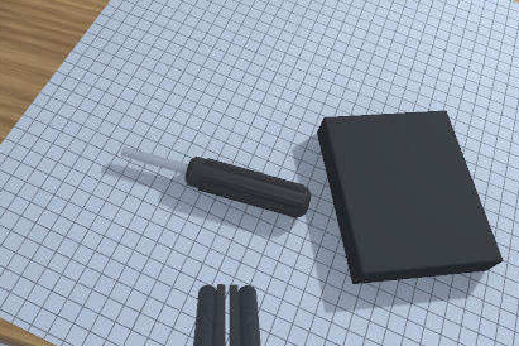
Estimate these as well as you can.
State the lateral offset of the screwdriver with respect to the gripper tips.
0.5 centimeters to the right.
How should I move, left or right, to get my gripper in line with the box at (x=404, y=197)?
Right.
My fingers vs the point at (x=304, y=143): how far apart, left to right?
5.3 centimeters to the right.
